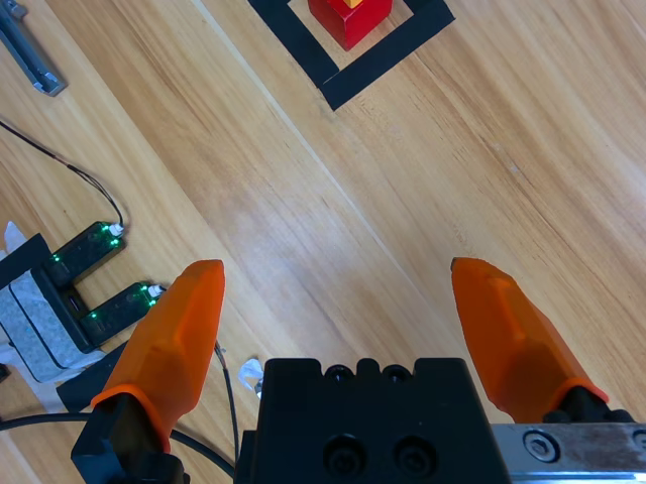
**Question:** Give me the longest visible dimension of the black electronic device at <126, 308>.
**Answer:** 5.5 cm

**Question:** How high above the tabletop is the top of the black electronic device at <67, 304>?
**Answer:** 2.0 cm

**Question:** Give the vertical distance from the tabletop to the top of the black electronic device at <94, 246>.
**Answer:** 1.6 cm

